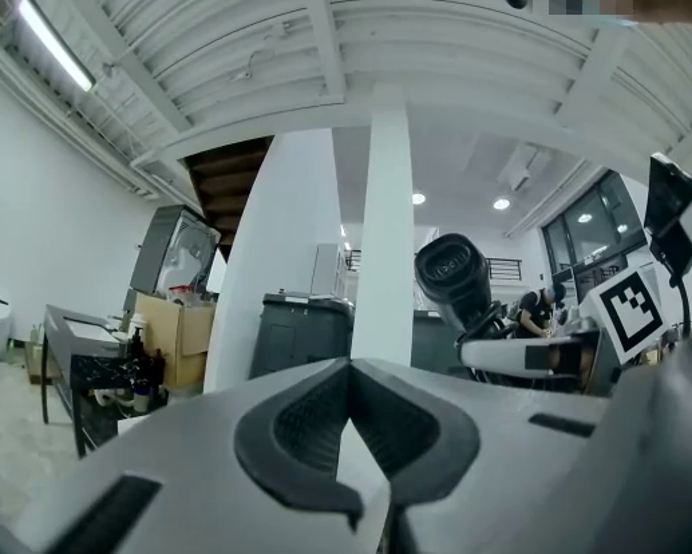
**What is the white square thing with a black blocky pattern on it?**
A printed fiducial marker

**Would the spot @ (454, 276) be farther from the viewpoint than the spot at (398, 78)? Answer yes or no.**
No.

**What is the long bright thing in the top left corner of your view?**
A ceiling light

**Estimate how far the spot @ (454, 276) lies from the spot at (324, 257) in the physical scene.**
2411 millimetres.

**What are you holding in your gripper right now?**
I'm not holding anything; my gripper's jaws are closed and empty.

